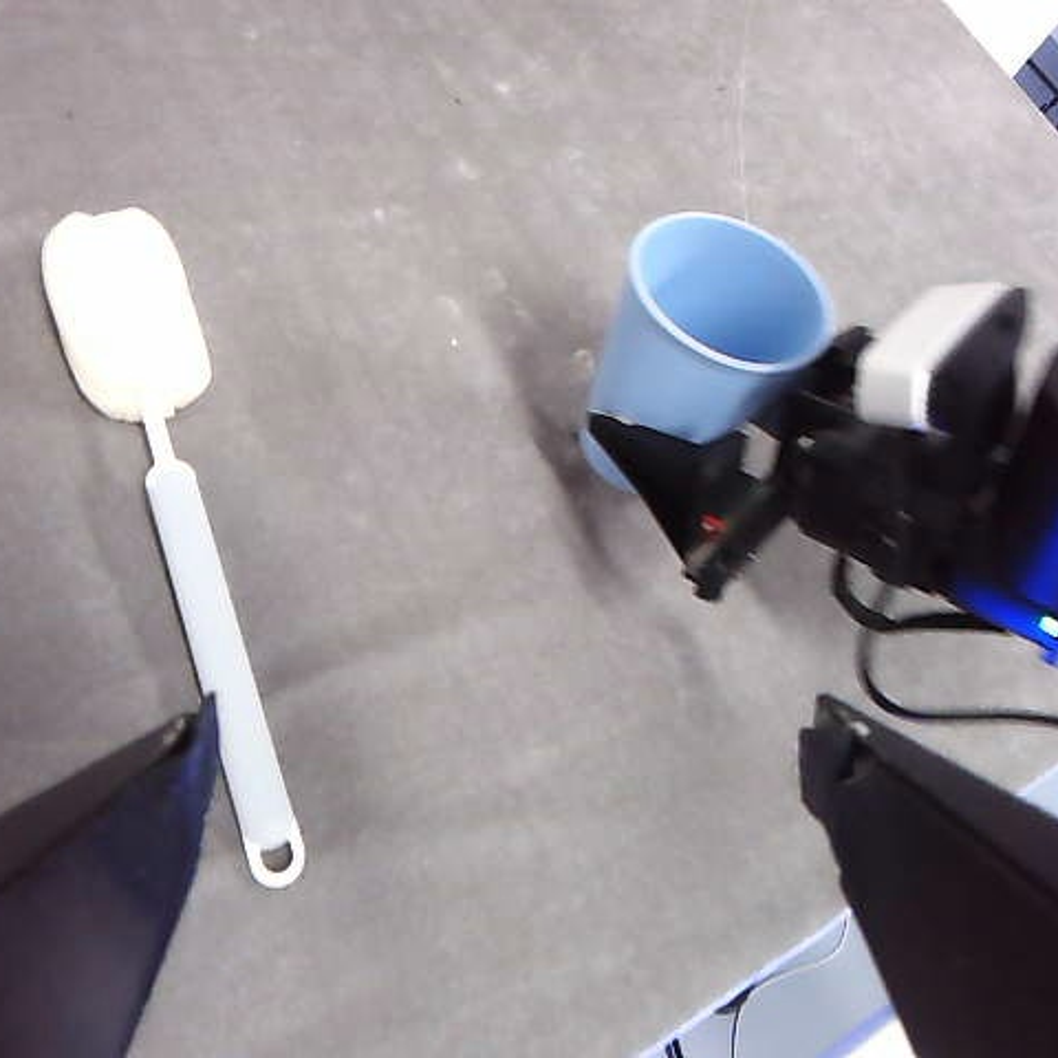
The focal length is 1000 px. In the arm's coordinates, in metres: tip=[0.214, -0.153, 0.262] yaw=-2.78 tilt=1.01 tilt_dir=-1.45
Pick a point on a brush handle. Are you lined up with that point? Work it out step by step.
Brush handle: pixel (210, 642)
Spot straight below the gripper: (253, 1028)
Offset right in the image ≈ -0.036 m
Offset up in the image ≈ 0.123 m
Image right, in the arm's axes = (cos(yaw), sin(yaw)) = (cos(-2.78), sin(-2.78)) = (-0.935, -0.354)
Image up, in the arm's axes = (-sin(yaw), cos(yaw)) = (0.354, -0.935)
Move = offset right × image right + offset up × image up = -0.036 × (-0.935, -0.354) + 0.123 × (0.354, -0.935) = (0.077, -0.102) m
Goal = tip + move = (0.214, -0.153) + (0.077, -0.102) = (0.291, -0.255) m
Length of the move = √(0.077² + (-0.102)²) = 0.128 m
Lined up (within 0.02 m)? 0.128 ≥ 0.02, so no
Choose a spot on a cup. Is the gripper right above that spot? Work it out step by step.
Cup: pixel (695, 353)
Spot straight below the gripper: (253, 1028)
Offset right in the image ≈ 0.113 m
Offset up in the image ≈ 0.211 m
Image right, in the arm's axes = (cos(yaw), sin(yaw)) = (cos(-2.78), sin(-2.78)) = (-0.935, -0.354)
Image up, in the arm's axes = (-sin(yaw), cos(yaw)) = (0.354, -0.935)
Move = offset right × image right + offset up × image up = 0.113 × (-0.935, -0.354) + 0.211 × (0.354, -0.935) = (-0.031, -0.237) m
Goal = tip + move = (0.214, -0.153) + (-0.031, -0.237) = (0.183, -0.390) m
Length of the move = √((-0.031)² + (-0.237)²) = 0.239 m
Lined up (within 0.02 m)? 0.239 ≥ 0.02, so no
